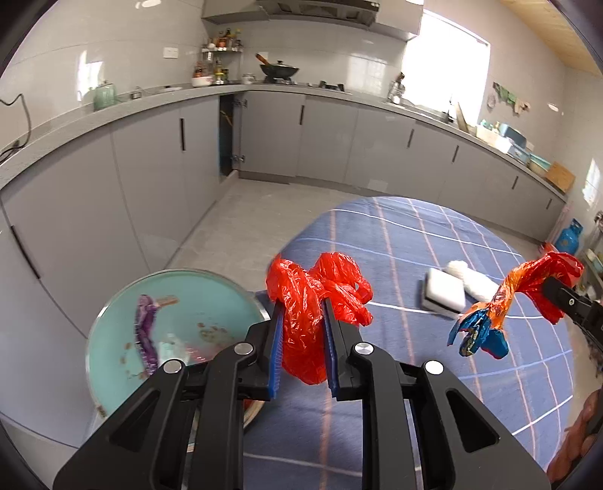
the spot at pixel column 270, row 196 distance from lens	1.66 metres
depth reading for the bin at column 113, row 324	0.21 metres
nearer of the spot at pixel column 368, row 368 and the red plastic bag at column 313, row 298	the spot at pixel column 368, row 368
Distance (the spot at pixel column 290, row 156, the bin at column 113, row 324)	1.67 metres
